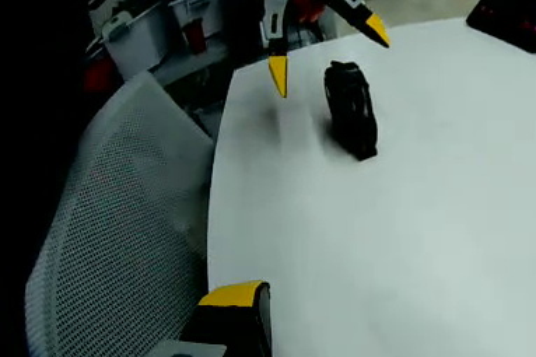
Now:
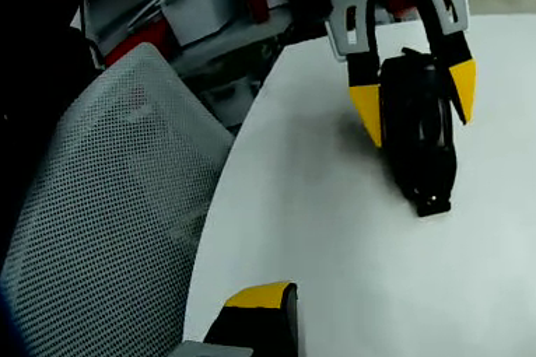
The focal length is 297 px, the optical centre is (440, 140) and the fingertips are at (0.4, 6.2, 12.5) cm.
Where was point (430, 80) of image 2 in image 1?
[359, 76]
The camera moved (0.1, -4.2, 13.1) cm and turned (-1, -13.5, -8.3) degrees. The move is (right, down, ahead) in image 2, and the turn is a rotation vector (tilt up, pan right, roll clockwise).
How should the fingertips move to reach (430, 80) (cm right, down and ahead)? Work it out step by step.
Match in image 1: (359, 76)
Lens distortion: too large to triangulate
Depth ~ 18.4 cm
Right of the camera = (x - centre x) * depth / focal length = (430 - 440) * 18.4 / 297 = -0.6 cm
Down from the camera = (y - centre y) * depth / focal length = (80 - 140) * 18.4 / 297 = -3.7 cm
From the fingertips = (right, down, depth) - fingertips = (-0.6, -3.7, 18.4) - (0.4, 6.2, 12.5) = (-1.0, -9.9, 5.9) cm
Between the fingers? no
